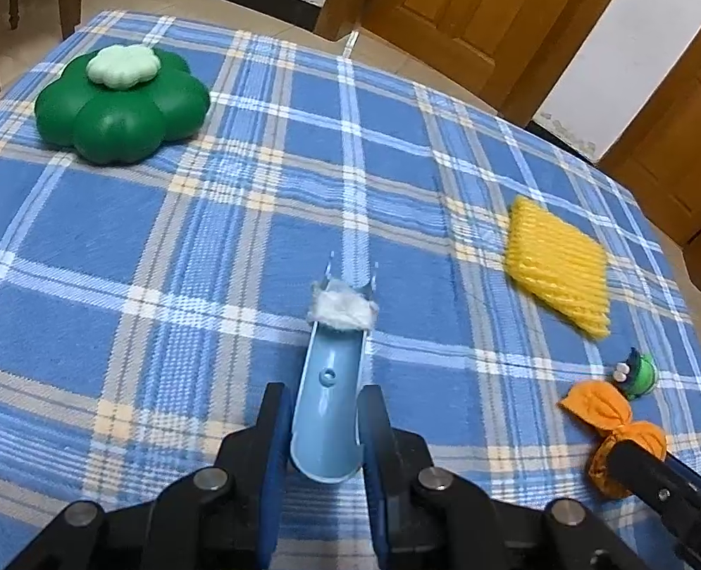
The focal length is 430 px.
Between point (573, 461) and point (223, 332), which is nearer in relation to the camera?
point (223, 332)

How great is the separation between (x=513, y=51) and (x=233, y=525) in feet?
6.576

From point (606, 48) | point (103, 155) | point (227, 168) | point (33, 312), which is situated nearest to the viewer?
point (33, 312)

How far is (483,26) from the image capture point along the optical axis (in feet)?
5.239

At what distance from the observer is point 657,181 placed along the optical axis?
173.4 centimetres

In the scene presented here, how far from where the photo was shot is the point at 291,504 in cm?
13.1

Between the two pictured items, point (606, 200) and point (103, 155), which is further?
point (606, 200)

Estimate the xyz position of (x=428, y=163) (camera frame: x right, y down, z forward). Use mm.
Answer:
(52, -79, 274)

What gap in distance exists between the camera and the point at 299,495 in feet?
0.441

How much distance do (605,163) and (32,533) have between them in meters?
2.018

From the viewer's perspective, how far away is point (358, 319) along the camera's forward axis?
13.2 centimetres

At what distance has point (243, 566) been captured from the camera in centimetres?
6.1

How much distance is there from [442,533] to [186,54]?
315 millimetres

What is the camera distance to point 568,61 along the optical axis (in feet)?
4.454

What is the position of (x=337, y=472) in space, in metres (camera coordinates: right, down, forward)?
(-0.003, 0.049, 0.106)

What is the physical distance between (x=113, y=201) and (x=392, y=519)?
0.174 m

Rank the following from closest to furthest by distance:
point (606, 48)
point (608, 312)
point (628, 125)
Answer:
point (608, 312) < point (606, 48) < point (628, 125)

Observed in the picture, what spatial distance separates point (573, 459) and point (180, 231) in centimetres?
21.4

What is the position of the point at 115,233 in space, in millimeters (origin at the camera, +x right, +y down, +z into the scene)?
(-100, -22, 164)

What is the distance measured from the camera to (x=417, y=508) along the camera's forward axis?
0.234 ft

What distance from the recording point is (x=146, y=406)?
0.132 m

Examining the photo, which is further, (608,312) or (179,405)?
(608,312)

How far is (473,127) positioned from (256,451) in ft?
1.064
